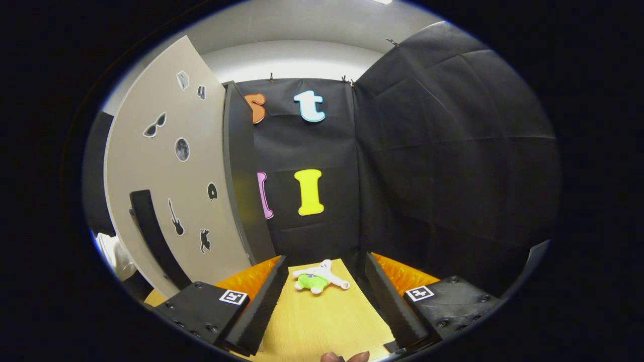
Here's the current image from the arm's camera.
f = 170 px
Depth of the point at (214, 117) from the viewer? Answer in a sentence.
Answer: From the viewpoint of this photo, the point at (214, 117) is 29.0 centimeters away.
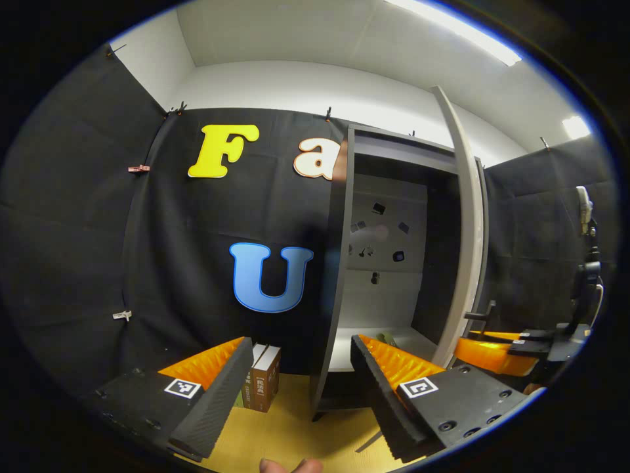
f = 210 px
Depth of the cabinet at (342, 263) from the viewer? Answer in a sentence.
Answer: From the viewpoint of this photo, the cabinet at (342, 263) is 39.3 centimeters away.
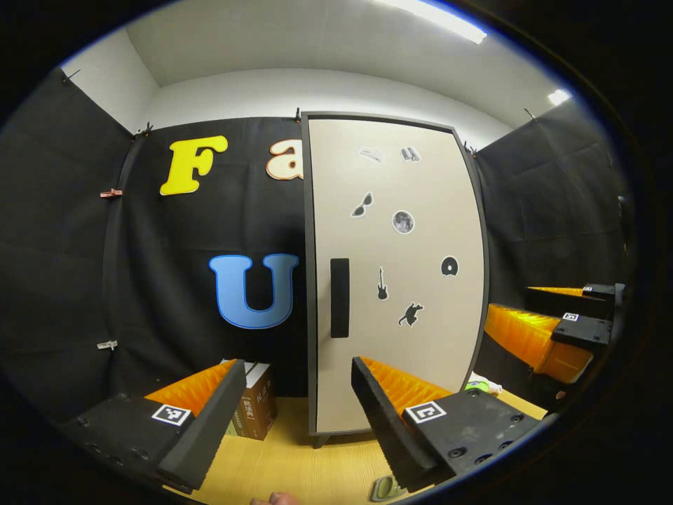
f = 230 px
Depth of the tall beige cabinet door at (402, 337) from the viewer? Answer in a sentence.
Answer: From the viewpoint of this photo, the tall beige cabinet door at (402, 337) is 37.7 centimeters away.
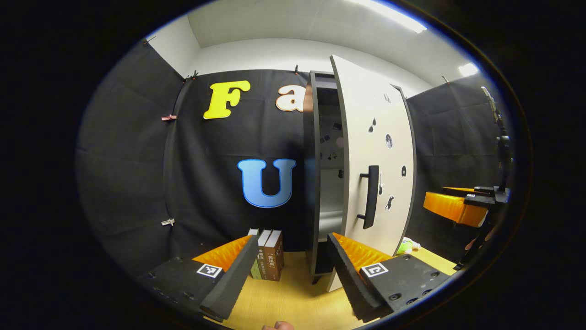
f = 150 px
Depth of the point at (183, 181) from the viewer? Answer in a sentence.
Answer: From the viewpoint of this photo, the point at (183, 181) is 69.4 centimeters away.
